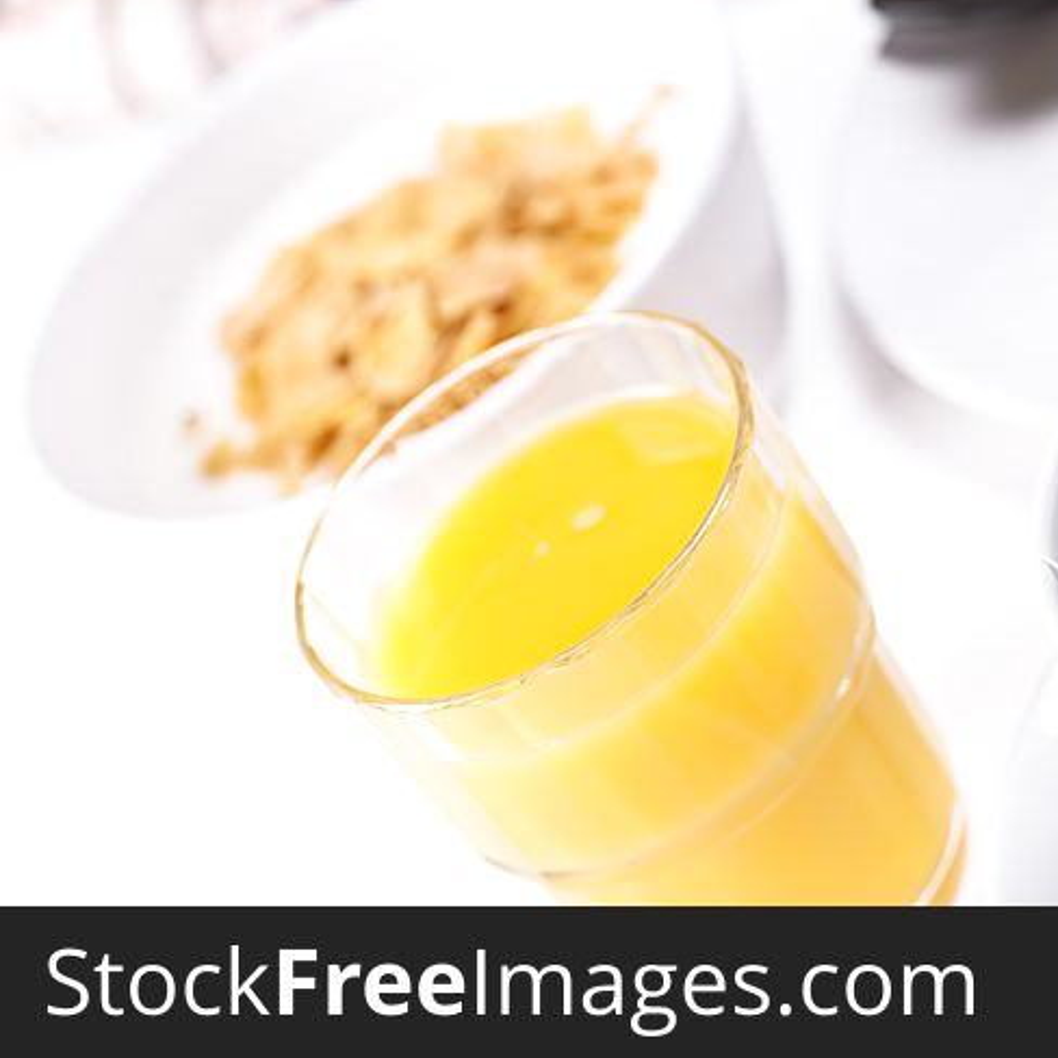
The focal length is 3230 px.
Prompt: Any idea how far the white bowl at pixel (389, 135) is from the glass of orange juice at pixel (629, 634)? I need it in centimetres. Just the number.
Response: 23.1

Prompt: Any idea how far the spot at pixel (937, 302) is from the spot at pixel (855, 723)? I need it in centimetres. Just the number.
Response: 10.9

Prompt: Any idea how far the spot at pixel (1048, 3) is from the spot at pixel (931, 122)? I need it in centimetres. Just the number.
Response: 3.9

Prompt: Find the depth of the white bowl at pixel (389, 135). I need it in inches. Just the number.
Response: 25.1

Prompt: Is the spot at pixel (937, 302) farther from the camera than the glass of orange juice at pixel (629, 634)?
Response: yes

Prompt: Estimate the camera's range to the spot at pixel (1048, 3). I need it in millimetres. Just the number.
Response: 626

